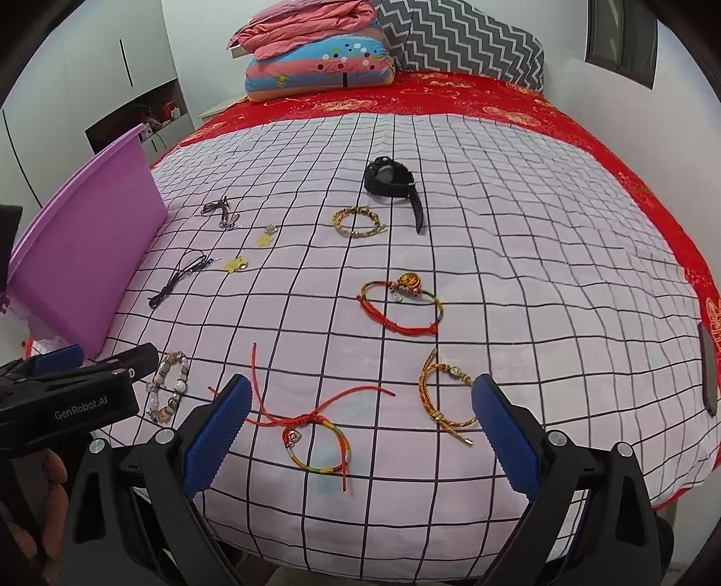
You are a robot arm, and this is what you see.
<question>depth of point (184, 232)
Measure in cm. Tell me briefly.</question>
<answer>Close to 35.4 cm.</answer>
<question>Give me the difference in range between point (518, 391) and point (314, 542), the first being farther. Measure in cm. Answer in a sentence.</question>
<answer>It's 5.0 cm deeper.</answer>
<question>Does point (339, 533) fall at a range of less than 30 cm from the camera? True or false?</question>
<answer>true</answer>
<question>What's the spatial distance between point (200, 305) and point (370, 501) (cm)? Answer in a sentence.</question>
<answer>They're about 25.9 cm apart.</answer>
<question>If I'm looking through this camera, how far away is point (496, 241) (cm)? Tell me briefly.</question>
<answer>Roughly 30.3 cm.</answer>
